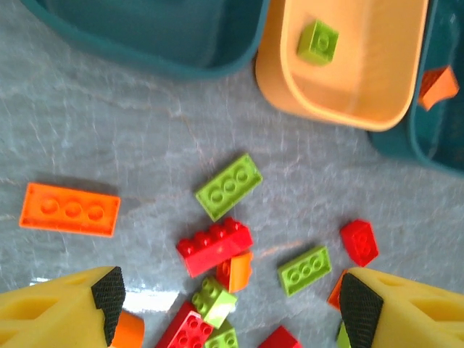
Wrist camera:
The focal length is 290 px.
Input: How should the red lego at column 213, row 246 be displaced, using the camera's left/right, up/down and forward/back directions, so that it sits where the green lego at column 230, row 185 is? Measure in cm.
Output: 1.5 cm to the right / 5.2 cm up / 2.7 cm forward
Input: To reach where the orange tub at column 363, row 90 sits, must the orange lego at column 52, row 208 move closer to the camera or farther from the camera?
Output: farther
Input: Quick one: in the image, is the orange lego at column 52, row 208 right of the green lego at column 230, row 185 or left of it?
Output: left
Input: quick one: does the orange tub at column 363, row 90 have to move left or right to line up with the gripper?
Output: left
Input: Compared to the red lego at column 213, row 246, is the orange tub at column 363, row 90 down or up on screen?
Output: up
